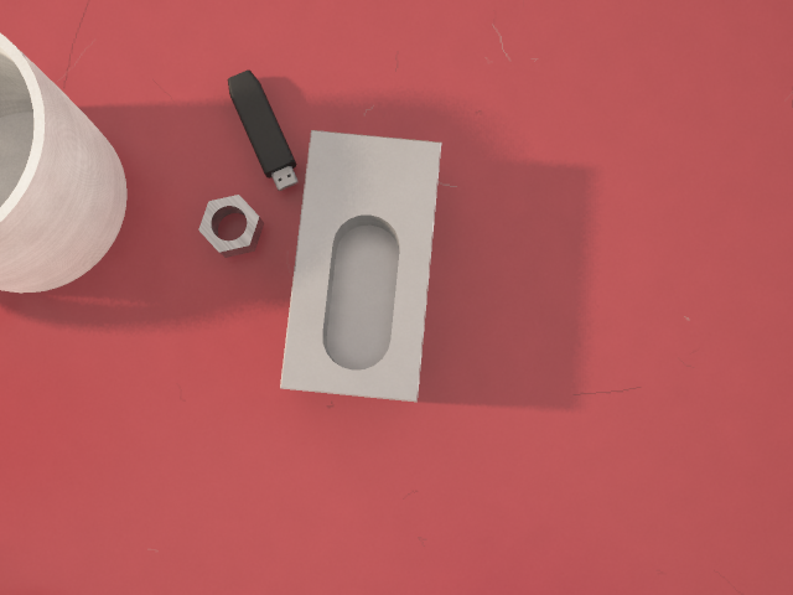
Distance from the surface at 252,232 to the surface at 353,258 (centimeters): 3.8
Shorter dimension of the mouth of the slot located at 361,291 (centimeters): 2.2
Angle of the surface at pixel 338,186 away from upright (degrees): 90
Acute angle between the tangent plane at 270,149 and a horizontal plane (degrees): 0
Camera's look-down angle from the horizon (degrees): 82
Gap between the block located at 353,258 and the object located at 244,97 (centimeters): 0.6
